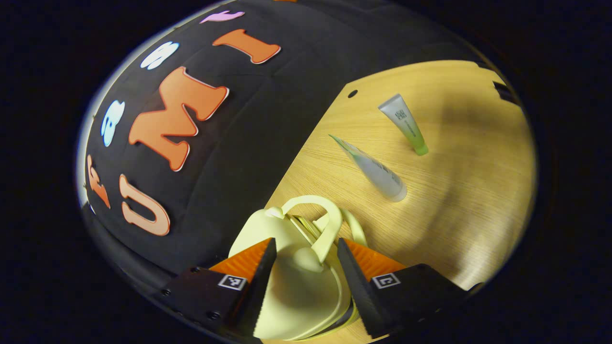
> From where this photo was taken, how far away is the small pale yellow suitcase located at 296,282? Use mm. Answer in JSON.
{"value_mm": 98}
> Depth estimate for point 264,116, please. Use mm. Answer in JSON.
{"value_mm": 516}
> Would point 345,73 be farther from the viewpoint than point 341,282? Answer in JSON.
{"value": true}
> Measure the black cloth wall located at 248,143 to the small pale yellow suitcase located at 296,282, straight line. Use mm. Answer in JSON.
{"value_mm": 532}
> Which is the closer of the two, point 298,170 or point 346,123? Answer in JSON.
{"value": "point 346,123"}
> Estimate how far from the lens the black cloth wall located at 248,143 is. Use mm. Answer in JSON.
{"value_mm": 531}
